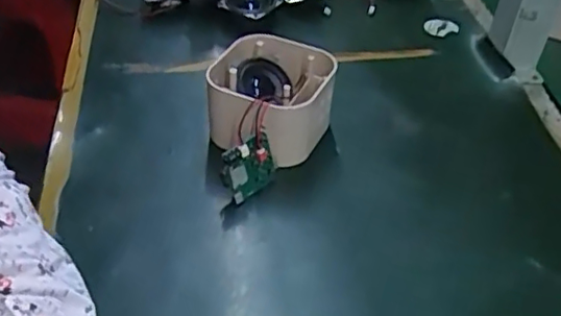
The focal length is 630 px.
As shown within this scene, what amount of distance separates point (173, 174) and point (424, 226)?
192 millimetres

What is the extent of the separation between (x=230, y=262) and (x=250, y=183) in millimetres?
70

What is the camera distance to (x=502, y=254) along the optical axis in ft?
1.426

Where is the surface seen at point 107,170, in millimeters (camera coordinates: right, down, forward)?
(-133, 10, 483)

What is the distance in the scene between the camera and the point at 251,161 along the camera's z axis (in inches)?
18.34

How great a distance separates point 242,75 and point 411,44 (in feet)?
0.689

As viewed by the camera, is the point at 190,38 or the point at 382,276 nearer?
the point at 382,276

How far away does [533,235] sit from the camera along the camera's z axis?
451 millimetres

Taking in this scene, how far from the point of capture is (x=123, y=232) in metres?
0.438

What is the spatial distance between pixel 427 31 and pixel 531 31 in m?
0.113

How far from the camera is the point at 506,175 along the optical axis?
1.611 feet

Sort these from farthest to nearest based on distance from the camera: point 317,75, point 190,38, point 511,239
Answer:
1. point 190,38
2. point 317,75
3. point 511,239

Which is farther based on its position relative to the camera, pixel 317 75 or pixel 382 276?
pixel 317 75

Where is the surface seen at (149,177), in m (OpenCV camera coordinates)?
(-0.100, 0.015, 0.480)

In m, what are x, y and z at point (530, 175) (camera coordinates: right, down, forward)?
(0.193, 0.014, 0.496)

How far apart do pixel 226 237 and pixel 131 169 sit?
99 millimetres

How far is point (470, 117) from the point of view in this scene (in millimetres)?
548

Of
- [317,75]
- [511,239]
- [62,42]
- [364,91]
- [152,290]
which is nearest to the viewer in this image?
[152,290]

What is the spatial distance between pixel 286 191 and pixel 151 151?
4.43 inches

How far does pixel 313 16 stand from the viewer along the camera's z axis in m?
0.674

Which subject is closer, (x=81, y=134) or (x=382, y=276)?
(x=382, y=276)

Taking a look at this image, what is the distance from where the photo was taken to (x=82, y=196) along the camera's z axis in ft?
1.519

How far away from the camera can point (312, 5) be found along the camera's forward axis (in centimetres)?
67.4
